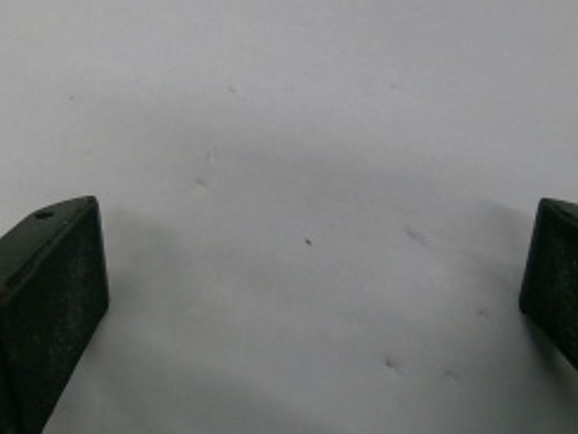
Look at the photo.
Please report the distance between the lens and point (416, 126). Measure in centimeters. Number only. 12.3
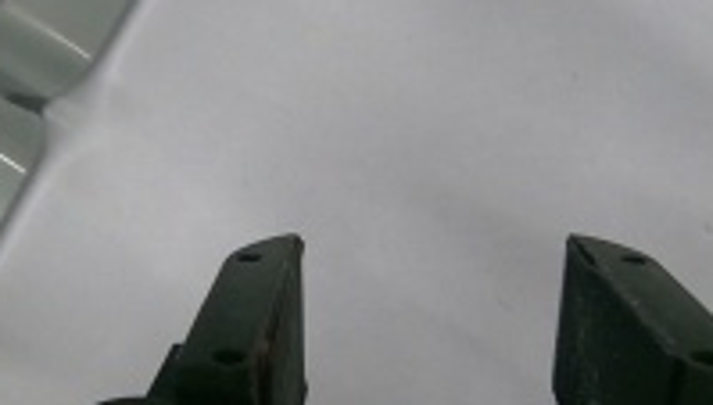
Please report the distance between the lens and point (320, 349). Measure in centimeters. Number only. 15.6
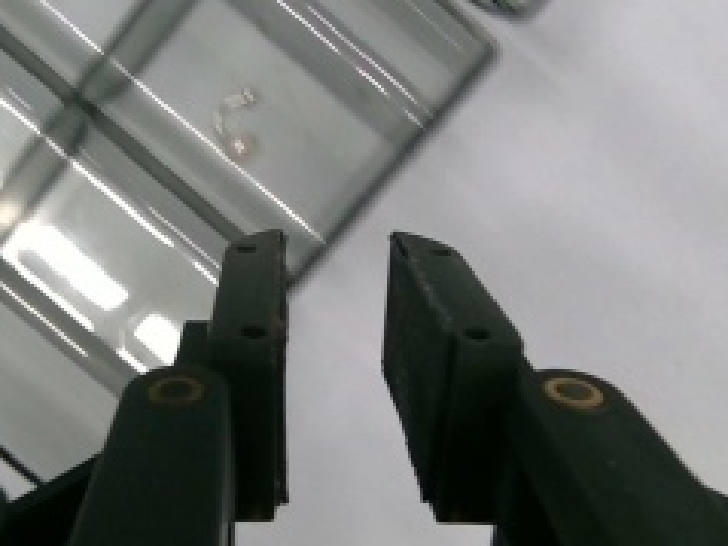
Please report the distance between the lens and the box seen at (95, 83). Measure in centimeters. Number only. 15.7
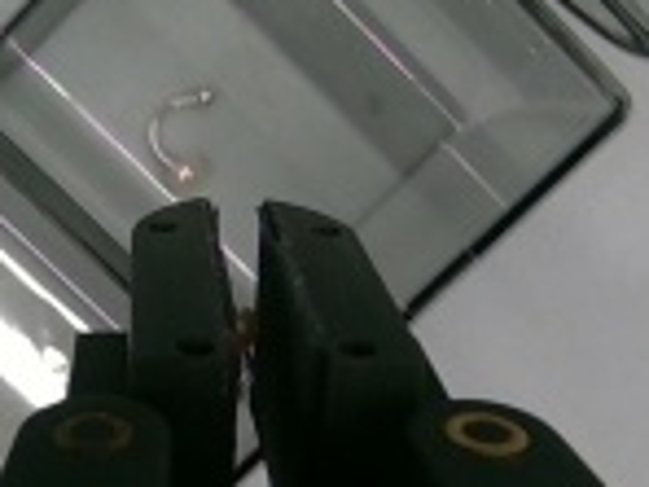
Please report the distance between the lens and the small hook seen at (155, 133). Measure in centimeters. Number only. 15.3
